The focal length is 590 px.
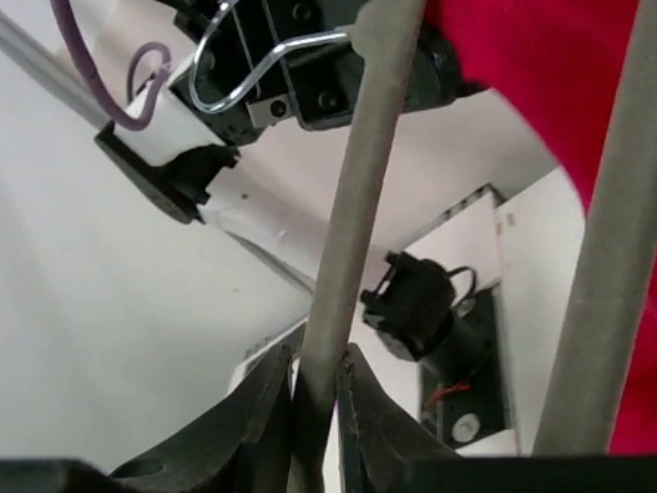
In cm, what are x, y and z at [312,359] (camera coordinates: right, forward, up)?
(-0.4, 13.4, -2.6)

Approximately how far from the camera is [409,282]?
542mm

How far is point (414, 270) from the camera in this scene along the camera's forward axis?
21.52 inches

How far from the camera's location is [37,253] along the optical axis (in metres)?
1.129

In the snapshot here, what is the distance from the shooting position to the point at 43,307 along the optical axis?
3.995ft

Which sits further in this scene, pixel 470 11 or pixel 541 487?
pixel 470 11

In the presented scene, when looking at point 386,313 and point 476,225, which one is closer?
point 386,313

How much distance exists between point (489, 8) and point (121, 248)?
1040 mm

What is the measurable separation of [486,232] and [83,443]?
48.86 inches

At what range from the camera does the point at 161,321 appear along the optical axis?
1195 mm

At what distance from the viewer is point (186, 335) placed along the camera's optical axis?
47.72 inches

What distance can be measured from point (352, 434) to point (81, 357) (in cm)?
135.2

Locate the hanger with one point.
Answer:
(371, 145)

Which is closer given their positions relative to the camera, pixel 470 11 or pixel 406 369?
pixel 470 11

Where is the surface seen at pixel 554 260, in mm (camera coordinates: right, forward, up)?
(243, 624, -15)

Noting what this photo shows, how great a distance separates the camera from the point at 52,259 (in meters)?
1.132

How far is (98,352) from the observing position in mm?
1280

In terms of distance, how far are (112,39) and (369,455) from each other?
80.3 cm
